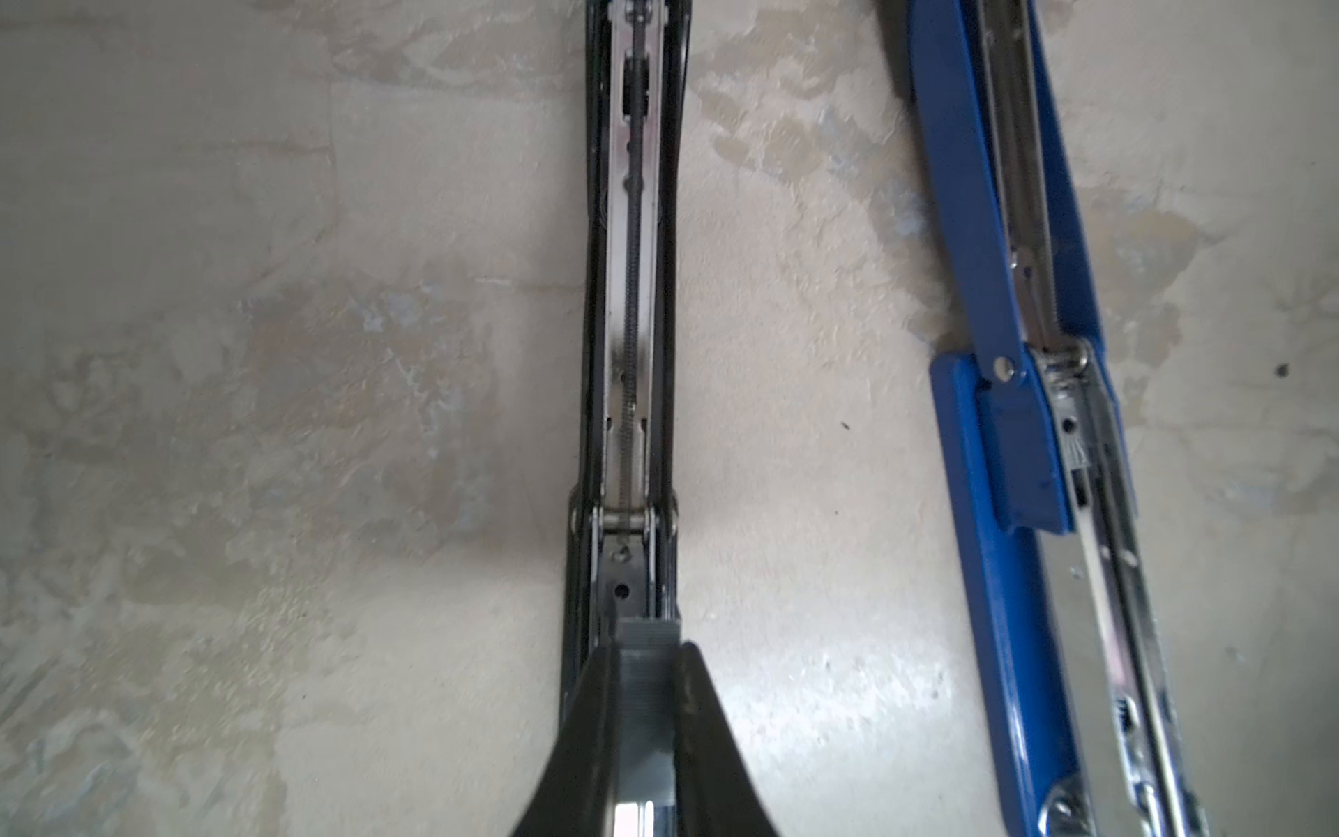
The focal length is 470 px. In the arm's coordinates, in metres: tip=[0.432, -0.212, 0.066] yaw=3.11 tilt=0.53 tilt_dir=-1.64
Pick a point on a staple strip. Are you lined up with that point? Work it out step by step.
Staple strip: at (647, 724)
Where the gripper would land: (638, 674)
Offset right in the picture ≈ 0.002 m
Offset up in the picture ≈ -0.006 m
Picture right, in the arm's axes = (cos(yaw), sin(yaw)) = (cos(3.11), sin(3.11)) = (-1.000, 0.032)
Picture up, in the arm's axes = (-sin(yaw), cos(yaw)) = (-0.032, -1.000)
Move = offset right · picture right + offset up · picture up = 0.002 · (-1.000, 0.032) + (-0.006) · (-0.032, -1.000) = (-0.002, 0.006) m
New position = tip + move = (0.432, -0.212) + (-0.002, 0.006) = (0.430, -0.206) m
Length of the move = √((-0.002)² + 0.006²) = 0.006 m
Lined up (within 0.02 m)? 0.006 < 0.02, so yes
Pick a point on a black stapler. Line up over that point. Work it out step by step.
Black stapler: at (630, 290)
Where the gripper would land: (638, 674)
Offset right in the picture ≈ -0.001 m
Offset up in the picture ≈ 0.084 m
Picture right, in the arm's axes = (cos(yaw), sin(yaw)) = (cos(3.11), sin(3.11)) = (-1.000, 0.032)
Picture up, in the arm's axes = (-sin(yaw), cos(yaw)) = (-0.032, -1.000)
Move = offset right · picture right + offset up · picture up = -0.001 · (-1.000, 0.032) + 0.084 · (-0.032, -1.000) = (-0.002, -0.084) m
New position = tip + move = (0.432, -0.212) + (-0.002, -0.084) = (0.430, -0.296) m
Length of the move = √((-0.002)² + (-0.084)²) = 0.084 m
Already lined up (within 0.02 m)? 0.084 ≥ 0.02, so no
